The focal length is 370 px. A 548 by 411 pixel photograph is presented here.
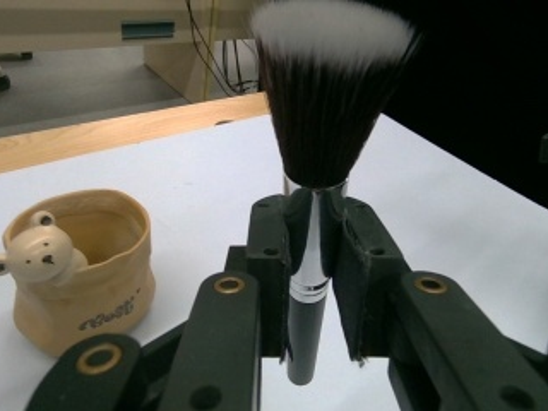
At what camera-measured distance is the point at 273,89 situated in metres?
0.073

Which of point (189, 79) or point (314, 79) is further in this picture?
point (189, 79)

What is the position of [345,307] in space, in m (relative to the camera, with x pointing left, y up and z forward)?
(-0.017, -0.025, 0.091)

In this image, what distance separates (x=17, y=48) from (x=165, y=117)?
1.025 meters

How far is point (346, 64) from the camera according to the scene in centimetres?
6.5

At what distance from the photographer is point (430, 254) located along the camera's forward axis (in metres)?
0.379

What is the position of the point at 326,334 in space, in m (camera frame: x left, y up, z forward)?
(-0.039, -0.098, 0.283)

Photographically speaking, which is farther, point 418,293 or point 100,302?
point 100,302

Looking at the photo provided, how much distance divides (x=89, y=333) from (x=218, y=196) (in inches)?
7.47

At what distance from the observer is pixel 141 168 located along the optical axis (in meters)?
0.389

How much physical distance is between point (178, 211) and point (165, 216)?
0.048 ft

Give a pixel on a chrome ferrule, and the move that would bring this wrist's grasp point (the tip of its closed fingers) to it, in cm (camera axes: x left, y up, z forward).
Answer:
(310,252), offset (0.0, -0.4, -2.1)

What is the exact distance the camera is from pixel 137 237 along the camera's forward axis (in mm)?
247

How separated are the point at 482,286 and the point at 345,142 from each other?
1.142ft

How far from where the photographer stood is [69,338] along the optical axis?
0.215 m

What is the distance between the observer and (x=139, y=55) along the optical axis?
2152 millimetres

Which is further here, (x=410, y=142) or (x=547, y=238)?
(x=410, y=142)

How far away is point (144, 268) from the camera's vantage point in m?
0.232
